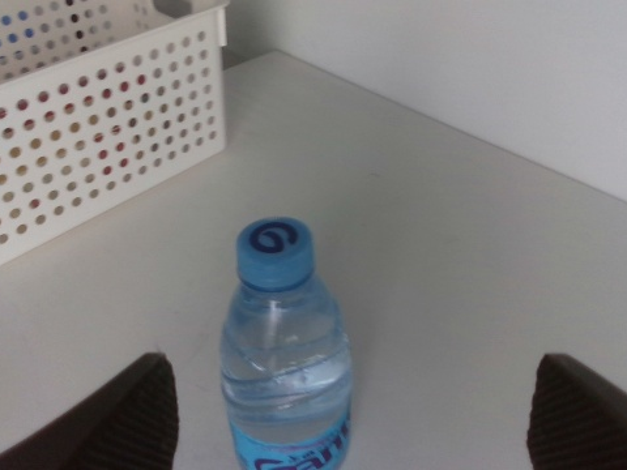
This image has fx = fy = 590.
Q: From the camera, how far is the spot at pixel (x=598, y=320)?
A: About 41.8 cm.
Q: Compute the norm of the vector from the bottle at (x=285, y=353) to the dustbin at (x=64, y=119).
A: About 30.0 cm.
Q: In terms of depth, which comes first from the camera: the dustbin at (x=64, y=119) or the bottle at (x=285, y=353)?
A: The bottle.
Q: checking depth order, the spot at pixel (x=156, y=400) or the spot at pixel (x=254, y=428) nearer the camera?
A: The spot at pixel (x=156, y=400).
Q: What distance separates the spot at pixel (x=574, y=264) from the camera?
A: About 46.2 cm.
Q: Along the viewing direction, how far away is the spot at pixel (x=431, y=217)?
A: About 51.5 cm.
Q: I'm trying to tell which is farther from the camera, the spot at pixel (x=205, y=427) or the spot at pixel (x=231, y=233).
A: The spot at pixel (x=231, y=233).
Q: How much is the distance from the spot at pixel (x=574, y=264) to the spot at pixel (x=254, y=428)?
A: About 30.5 cm.
